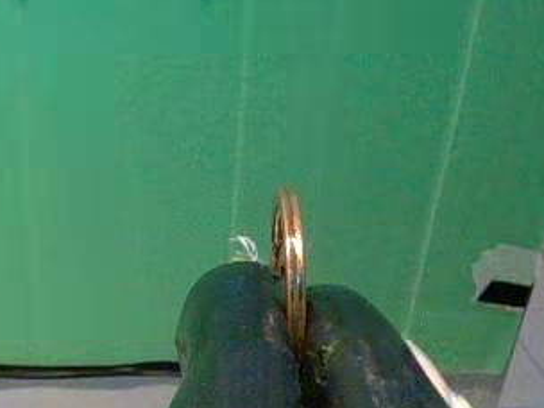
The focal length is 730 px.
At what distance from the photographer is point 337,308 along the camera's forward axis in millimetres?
79

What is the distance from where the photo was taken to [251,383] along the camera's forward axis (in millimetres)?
67

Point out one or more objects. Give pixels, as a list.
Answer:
- gold key ring (287, 255)

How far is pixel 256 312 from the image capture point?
79mm

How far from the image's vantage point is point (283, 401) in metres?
0.066

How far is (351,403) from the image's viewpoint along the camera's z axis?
0.066 metres
